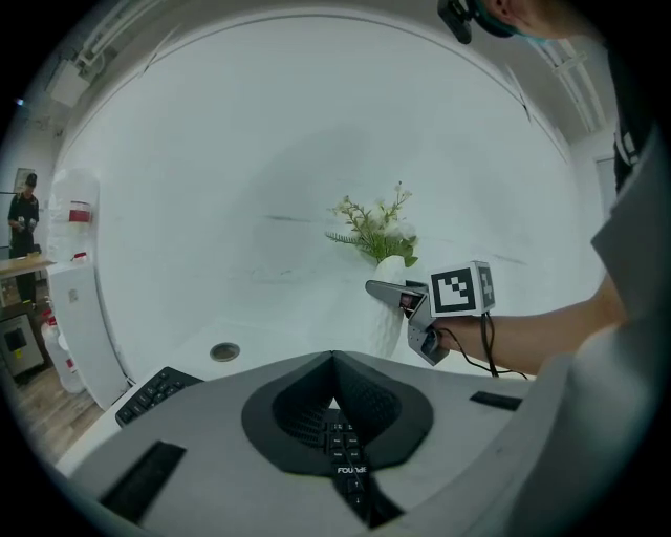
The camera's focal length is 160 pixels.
Could you estimate how far point x=299, y=136 is from the camera? [cm] 35.3cm.
What is the distance between the camera and point x=246, y=238? [cm] 38.2cm.
Estimate the distance from the camera to point x=324, y=215. [cm] 38.7cm.
Compute the depth of point x=359, y=336 in camera coordinates. [cm] 43.2cm.
Estimate how far from the lens point x=324, y=167 is. [cm] 37.0cm.
Camera-to-point x=455, y=172 range? [cm] 39.3cm.
